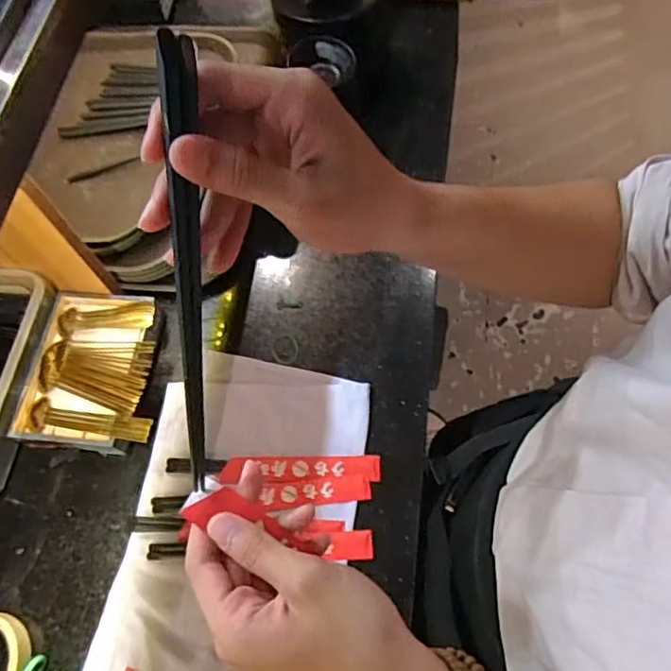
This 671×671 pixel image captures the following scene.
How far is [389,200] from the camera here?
0.286m

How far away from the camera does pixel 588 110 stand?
5.809 feet

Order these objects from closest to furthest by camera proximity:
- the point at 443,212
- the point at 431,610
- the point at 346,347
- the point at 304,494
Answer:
the point at 443,212 → the point at 431,610 → the point at 304,494 → the point at 346,347

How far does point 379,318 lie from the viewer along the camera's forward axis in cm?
66.2

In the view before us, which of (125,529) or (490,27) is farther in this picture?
(490,27)

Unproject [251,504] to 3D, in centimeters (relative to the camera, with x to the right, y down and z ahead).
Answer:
(-4.6, 9.3, 32.4)

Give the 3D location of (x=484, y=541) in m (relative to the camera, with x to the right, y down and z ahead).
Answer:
(0.115, 0.159, 0.454)

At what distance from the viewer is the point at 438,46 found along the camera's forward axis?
0.851m

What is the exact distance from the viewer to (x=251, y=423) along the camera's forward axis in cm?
62.4

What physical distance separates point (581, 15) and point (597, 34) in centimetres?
8.1

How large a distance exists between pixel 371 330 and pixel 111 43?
518 mm

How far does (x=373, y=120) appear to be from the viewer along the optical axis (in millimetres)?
728

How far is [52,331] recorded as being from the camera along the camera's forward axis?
0.660m

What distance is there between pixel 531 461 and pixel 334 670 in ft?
0.621

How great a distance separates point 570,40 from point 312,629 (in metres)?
2.034

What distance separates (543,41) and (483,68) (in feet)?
0.789

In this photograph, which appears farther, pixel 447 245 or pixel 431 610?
pixel 431 610

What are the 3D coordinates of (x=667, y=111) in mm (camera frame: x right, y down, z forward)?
(956, -646, 1683)

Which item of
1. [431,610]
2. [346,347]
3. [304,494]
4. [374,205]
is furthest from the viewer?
[346,347]

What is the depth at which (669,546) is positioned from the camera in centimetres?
25.8

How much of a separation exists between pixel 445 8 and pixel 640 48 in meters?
1.336

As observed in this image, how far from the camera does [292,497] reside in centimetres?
58.6

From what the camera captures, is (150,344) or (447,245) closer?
(447,245)
